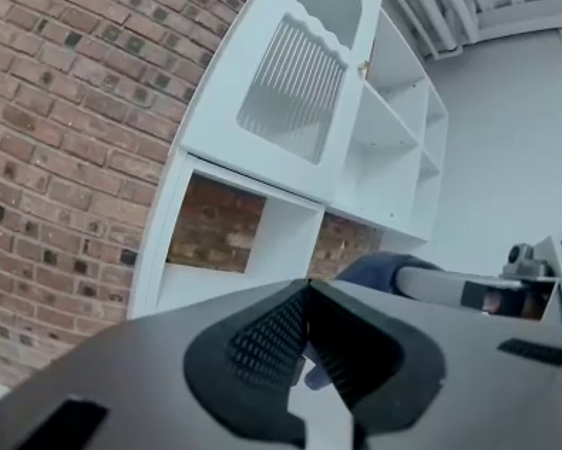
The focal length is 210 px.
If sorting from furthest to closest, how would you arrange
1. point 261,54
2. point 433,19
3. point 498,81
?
point 498,81 > point 433,19 > point 261,54

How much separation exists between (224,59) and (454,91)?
159.7cm

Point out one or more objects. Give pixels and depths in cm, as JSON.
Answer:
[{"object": "cloth", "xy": [379, 271], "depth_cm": 18.1}]

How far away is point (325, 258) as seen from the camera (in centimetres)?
92.6

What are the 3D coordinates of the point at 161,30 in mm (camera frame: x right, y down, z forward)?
(-353, -502, 404)

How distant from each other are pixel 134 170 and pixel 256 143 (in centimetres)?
38.0

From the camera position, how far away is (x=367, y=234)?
1068 mm

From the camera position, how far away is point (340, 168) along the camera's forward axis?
0.417 metres

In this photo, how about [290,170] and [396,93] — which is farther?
[396,93]

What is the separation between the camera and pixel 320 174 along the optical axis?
39.4cm

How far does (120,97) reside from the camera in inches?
16.47

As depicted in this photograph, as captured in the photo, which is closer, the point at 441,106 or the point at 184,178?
the point at 184,178

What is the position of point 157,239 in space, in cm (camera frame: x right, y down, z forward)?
(-17.3, 2.6, 29.0)

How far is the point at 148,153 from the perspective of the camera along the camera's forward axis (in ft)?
1.629

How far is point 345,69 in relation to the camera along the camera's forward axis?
372 millimetres

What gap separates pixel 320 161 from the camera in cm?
39.0

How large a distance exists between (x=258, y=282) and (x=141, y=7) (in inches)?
32.24

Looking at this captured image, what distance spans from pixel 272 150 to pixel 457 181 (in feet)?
4.077
